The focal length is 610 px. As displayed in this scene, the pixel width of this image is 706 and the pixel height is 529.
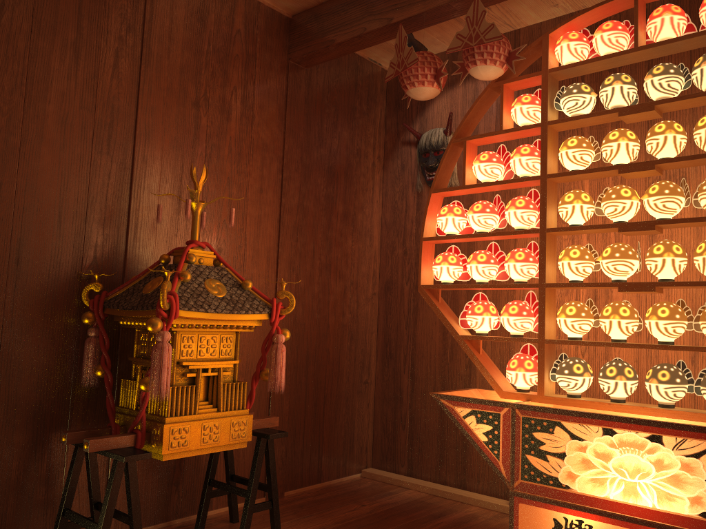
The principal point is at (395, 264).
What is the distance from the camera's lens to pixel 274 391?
2.38 metres

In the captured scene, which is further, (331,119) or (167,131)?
(331,119)

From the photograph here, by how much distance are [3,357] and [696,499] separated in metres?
2.38

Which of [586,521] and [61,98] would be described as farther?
[61,98]

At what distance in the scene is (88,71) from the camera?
244cm

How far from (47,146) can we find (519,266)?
6.19 feet

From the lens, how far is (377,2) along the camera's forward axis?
114 inches

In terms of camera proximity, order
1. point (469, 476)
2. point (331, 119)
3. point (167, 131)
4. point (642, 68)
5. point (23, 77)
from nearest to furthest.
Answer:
point (23, 77) < point (167, 131) < point (642, 68) < point (469, 476) < point (331, 119)

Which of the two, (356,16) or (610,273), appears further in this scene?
(356,16)

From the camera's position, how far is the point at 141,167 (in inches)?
102

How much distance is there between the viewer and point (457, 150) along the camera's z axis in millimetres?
2822

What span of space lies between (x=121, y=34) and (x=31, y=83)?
0.45 m

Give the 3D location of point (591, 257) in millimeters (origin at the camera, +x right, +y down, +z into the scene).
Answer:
(758, -25, 2354)

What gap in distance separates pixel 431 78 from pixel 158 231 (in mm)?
1350

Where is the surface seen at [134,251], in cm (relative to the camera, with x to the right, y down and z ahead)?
(-109, -5, 255)

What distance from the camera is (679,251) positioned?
83.9 inches

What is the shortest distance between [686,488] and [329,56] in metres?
2.53

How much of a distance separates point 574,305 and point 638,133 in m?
1.04

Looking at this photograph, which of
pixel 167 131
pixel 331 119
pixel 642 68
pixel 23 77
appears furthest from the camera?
pixel 331 119

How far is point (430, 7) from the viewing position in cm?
268

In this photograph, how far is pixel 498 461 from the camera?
2330mm

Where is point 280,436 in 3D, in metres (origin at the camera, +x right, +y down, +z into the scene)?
(-0.46, 0.69, 2.45)

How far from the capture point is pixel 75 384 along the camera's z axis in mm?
2357
